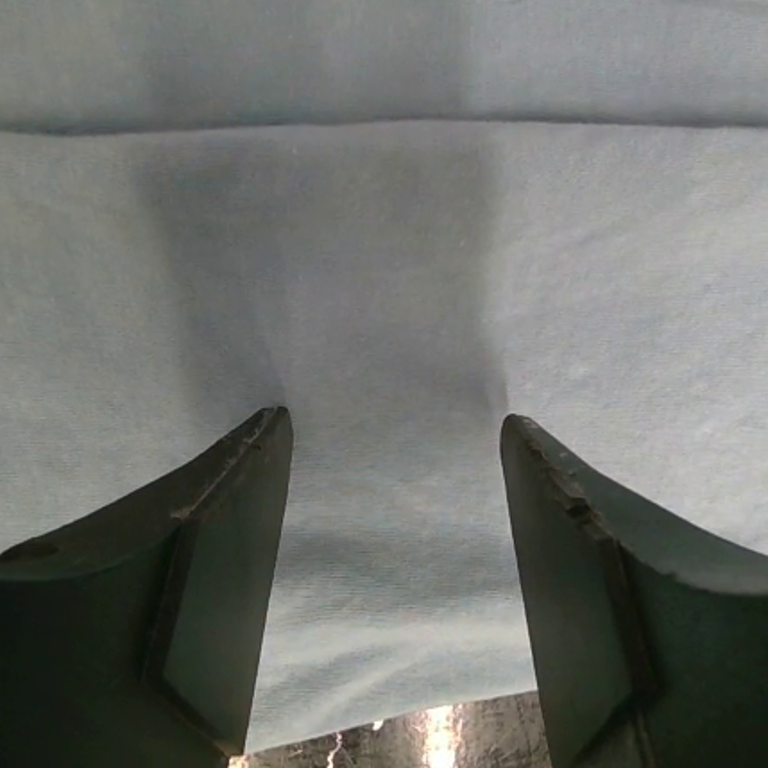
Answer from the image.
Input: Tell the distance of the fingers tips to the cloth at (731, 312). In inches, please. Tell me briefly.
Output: The cloth at (731, 312) sits 3.2 inches from the gripper's fingertips.
